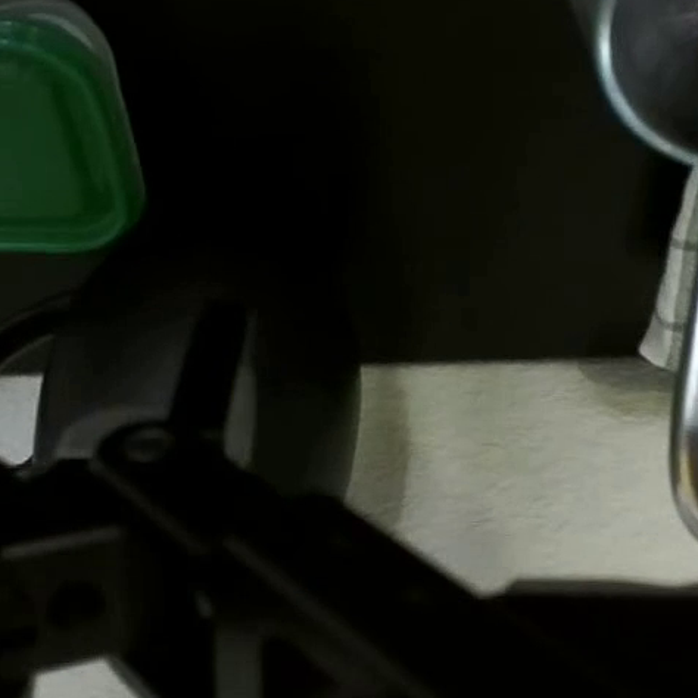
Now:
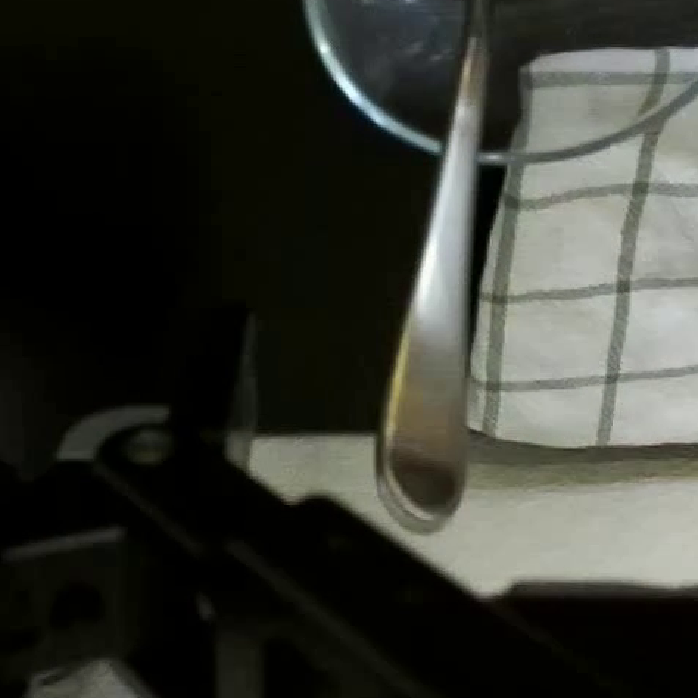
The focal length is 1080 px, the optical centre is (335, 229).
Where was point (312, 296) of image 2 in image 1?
[496, 239]
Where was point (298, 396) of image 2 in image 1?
[475, 329]
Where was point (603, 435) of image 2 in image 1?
out of view
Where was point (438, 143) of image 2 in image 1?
out of view
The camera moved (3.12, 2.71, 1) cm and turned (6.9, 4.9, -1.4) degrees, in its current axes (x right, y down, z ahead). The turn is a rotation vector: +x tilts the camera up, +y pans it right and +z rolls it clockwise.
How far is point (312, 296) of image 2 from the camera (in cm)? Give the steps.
Match in image 1: (496, 239)
Lens distortion: small
With the camera's turn undone = (496, 239) rotated by (-6.9, -4.9, 1.4) degrees = (402, 372)
Parallax in x = 402 − 312 = 90 px
Pixels from centre = 402 − 335 = 67 px
Depth = (focal length × move right − pixels from centre × move ahead) / parallax = (1080 × 3.12 − 67 × 1) / 90 = (3369.6 − 67) / 90 = 3302.6 / 90 = 36.7 cm
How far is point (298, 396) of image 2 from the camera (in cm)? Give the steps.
Match in image 1: (475, 329)
Lens distortion: small
With the camera's turn undone = (475, 329) rotated by (-6.9, -4.9, 1.4) degrees = (379, 463)
Parallax in x = 379 − 298 = 81 px
Pixels from centre = 379 − 335 = 44 px
Depth = (focal length × move right − pixels from centre × move ahead) / parallax = (1080 × 3.12 − 44 × 1) / 81 = (3369.6 − 44) / 81 = 3325.6 / 81 = 41.1 cm
